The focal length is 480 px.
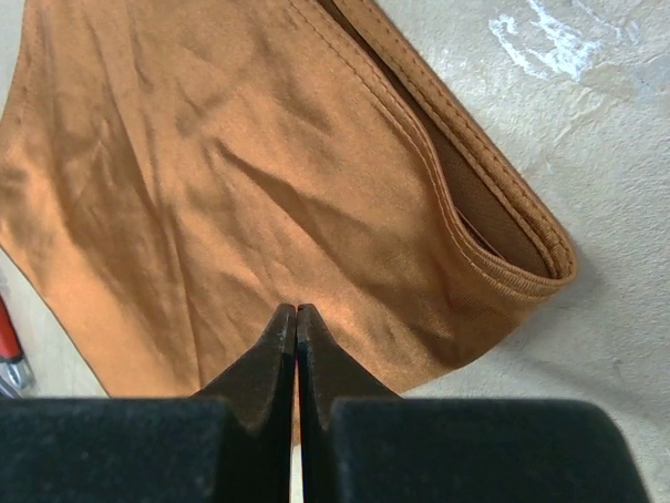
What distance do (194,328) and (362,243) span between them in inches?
4.52

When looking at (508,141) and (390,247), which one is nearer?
(508,141)

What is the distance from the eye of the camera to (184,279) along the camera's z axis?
0.728 ft

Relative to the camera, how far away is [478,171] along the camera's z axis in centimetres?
13.0

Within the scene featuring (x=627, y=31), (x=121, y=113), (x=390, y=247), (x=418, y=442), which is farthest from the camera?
(x=121, y=113)

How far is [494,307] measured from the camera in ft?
0.452

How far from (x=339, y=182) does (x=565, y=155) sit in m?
0.065

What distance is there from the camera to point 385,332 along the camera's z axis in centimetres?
16.3

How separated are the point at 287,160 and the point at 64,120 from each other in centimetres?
15.5

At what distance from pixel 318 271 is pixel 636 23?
4.36 inches

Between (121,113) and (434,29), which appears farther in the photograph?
(121,113)

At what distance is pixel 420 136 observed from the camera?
13.5cm

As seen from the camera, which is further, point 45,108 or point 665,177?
point 45,108

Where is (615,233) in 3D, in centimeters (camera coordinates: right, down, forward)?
(6.6, -0.4, 11.9)

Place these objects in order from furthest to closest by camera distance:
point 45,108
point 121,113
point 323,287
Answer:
point 45,108 > point 121,113 > point 323,287

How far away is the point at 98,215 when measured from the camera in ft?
0.828

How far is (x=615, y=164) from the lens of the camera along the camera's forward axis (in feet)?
0.375

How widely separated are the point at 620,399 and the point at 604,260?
38mm

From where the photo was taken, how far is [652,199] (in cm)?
11.2

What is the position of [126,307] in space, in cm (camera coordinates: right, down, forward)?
(-11.7, 3.2, 26.2)

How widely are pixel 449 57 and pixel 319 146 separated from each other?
0.047 m

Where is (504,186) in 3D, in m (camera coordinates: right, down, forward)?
(0.044, -0.017, 0.128)

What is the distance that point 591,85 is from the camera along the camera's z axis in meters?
0.113
